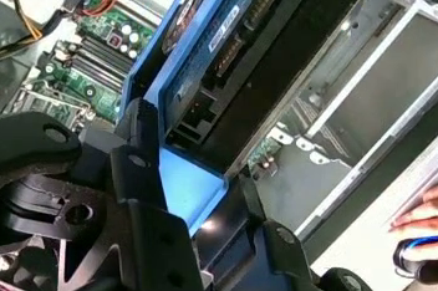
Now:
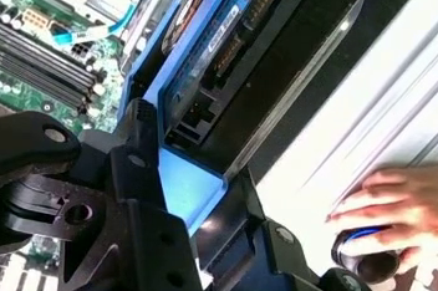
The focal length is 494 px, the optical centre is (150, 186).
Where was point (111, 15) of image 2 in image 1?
hidden
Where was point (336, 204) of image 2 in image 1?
[400, 215]
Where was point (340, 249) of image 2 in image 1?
[402, 255]
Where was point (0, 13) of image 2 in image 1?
[128, 49]
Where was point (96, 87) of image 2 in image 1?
hidden
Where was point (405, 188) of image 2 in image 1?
out of view
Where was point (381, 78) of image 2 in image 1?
out of view
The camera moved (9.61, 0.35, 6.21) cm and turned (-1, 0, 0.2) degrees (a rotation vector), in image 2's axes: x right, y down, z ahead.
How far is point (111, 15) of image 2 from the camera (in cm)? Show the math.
Match in image 1: hidden, so can't triangulate
Depth ≈ 40.3 cm
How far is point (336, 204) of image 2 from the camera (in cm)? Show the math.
Match in image 1: (400, 215)
Lens distortion: small
Without the rotation = (400, 215) rotated by (1, 0, -0.2) degrees = (400, 205)
Parallax in x = 400 - 336 = 64 px
Pixels from centre = 400 - 150 = 250 px
Depth = (focal length · move right - pixels from centre · move ahead) / parallax = (494 · 9.61 - 250 · 6.21) / 64 = (4747.34 - 1552.5) / 64 = 3194.84 / 64 = 49.9 cm
